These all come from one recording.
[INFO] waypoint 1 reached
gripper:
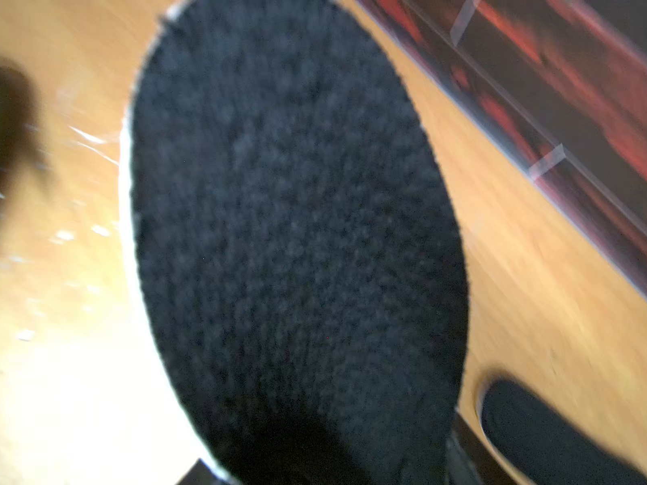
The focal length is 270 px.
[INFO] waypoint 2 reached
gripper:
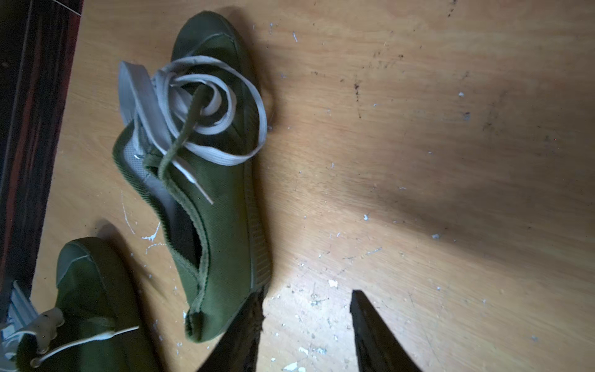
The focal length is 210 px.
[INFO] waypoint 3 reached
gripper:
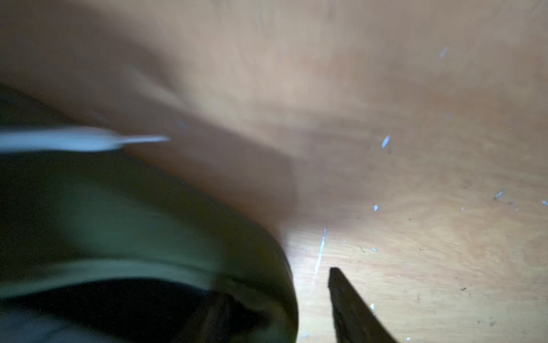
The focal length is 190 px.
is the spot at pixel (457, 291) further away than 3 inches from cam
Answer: Yes
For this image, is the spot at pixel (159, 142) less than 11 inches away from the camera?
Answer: Yes
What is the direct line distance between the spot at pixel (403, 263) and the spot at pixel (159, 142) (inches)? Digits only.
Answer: 7.3
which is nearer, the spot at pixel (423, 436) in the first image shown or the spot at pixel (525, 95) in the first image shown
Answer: spot at pixel (423, 436) in the first image shown
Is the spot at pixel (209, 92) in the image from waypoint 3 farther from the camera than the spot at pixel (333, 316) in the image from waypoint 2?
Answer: No
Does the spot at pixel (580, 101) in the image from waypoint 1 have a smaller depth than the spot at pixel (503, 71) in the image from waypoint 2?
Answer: No
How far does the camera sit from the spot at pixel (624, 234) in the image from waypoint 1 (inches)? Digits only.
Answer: 13.9
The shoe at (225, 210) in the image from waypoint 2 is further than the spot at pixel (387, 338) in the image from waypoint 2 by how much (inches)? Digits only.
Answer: 3.2
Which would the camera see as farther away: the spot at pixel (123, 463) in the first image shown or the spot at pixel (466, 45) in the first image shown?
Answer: spot at pixel (466, 45) in the first image shown
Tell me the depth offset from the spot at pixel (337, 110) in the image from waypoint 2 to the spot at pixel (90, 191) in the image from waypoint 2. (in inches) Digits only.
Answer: 6.3
